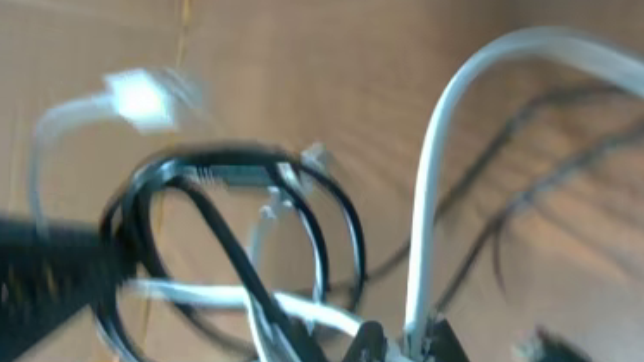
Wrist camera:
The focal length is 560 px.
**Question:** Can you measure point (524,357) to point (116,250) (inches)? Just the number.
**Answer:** 7.7

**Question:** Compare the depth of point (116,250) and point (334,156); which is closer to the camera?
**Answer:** point (116,250)

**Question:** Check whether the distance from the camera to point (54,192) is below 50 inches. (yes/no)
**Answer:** Yes

